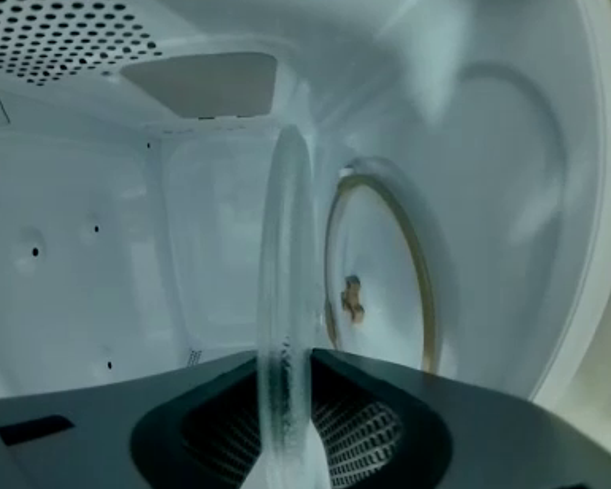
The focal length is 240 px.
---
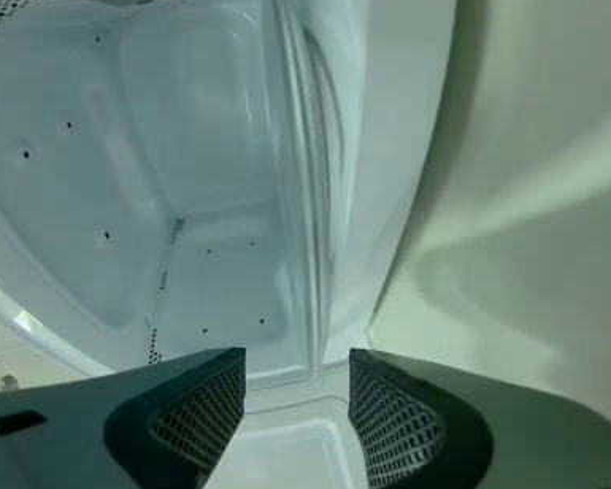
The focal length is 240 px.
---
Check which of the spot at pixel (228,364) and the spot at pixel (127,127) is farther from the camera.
spot at pixel (127,127)
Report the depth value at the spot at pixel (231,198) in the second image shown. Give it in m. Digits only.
0.356
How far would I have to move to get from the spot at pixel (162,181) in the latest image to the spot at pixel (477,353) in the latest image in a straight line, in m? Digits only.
0.394
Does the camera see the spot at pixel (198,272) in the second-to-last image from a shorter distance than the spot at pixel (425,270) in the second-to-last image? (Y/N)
N
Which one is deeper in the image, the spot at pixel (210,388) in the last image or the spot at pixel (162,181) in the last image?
spot at pixel (162,181) in the last image
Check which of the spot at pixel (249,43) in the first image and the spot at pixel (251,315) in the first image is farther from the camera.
spot at pixel (251,315) in the first image
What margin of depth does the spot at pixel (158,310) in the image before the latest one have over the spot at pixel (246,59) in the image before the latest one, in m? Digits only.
0.168
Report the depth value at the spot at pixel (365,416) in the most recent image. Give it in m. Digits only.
0.089
